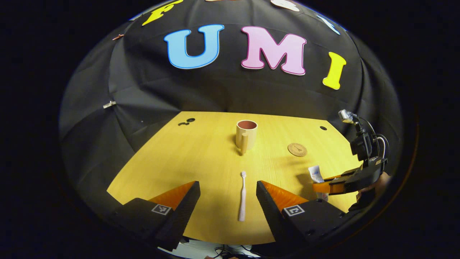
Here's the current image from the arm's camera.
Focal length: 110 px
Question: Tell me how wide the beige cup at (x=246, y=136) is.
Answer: The estimated width of the beige cup at (x=246, y=136) is 7.0 centimetres.

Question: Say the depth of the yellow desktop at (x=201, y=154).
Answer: The yellow desktop at (x=201, y=154) appears at a camera distance of 40.0 centimetres.

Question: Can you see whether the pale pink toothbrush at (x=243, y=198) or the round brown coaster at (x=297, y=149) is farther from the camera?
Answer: Of the pale pink toothbrush at (x=243, y=198) and the round brown coaster at (x=297, y=149), the one sitting further away is the round brown coaster.

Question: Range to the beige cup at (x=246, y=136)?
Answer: Measured from the camera, the beige cup at (x=246, y=136) is 35.5 centimetres away.

